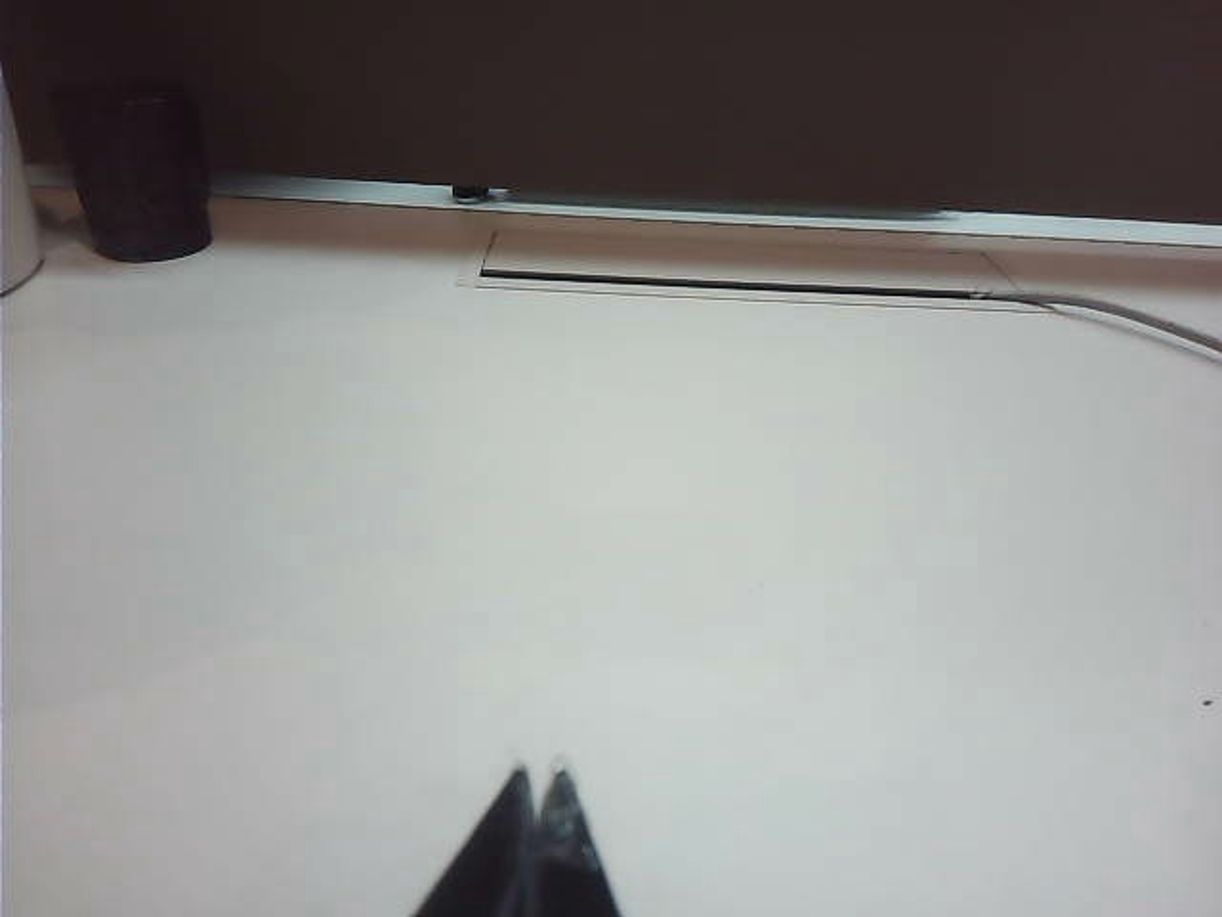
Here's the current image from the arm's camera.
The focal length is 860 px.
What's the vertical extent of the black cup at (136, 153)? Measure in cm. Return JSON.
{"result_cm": 10}
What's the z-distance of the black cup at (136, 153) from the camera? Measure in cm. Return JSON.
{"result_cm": 54}
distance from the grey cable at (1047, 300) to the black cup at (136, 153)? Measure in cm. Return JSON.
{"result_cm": 60}
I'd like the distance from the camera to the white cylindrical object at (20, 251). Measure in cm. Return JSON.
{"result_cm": 53}
